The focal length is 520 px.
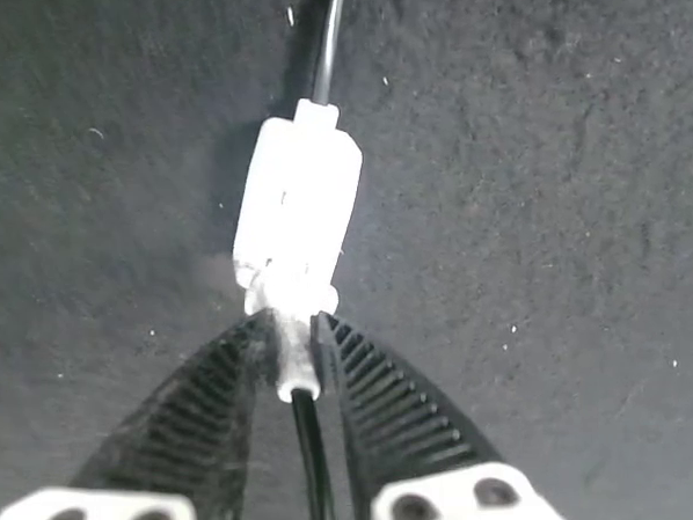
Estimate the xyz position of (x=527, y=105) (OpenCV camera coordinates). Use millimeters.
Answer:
(57, -49, 169)

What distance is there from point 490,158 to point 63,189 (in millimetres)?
132

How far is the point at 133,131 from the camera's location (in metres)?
0.146

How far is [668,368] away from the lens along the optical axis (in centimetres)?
24.7

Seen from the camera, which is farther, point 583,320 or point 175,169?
point 583,320

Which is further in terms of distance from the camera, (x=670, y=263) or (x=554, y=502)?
(x=554, y=502)

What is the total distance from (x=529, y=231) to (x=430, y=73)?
70 mm

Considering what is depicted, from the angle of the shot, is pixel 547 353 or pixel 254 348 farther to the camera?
pixel 547 353

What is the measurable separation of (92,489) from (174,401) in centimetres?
2.3

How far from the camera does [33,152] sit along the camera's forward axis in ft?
0.469

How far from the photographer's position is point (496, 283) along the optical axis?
201 millimetres

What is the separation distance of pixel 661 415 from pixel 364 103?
0.220 metres

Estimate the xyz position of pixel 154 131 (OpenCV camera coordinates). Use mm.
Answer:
(-54, -36, 148)

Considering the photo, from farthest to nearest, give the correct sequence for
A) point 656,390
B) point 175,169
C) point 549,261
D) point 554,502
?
point 554,502 → point 656,390 → point 549,261 → point 175,169

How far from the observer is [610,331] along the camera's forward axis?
22.7cm

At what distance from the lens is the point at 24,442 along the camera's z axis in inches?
7.34

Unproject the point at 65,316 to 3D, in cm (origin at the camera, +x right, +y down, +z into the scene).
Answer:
(-9.1, 1.8, 16.8)

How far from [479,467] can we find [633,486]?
0.863ft

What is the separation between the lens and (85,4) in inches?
5.12

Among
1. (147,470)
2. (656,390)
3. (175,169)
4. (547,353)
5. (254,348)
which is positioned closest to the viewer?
(147,470)

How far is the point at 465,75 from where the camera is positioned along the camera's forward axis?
0.160 m

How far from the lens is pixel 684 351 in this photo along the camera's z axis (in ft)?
0.799
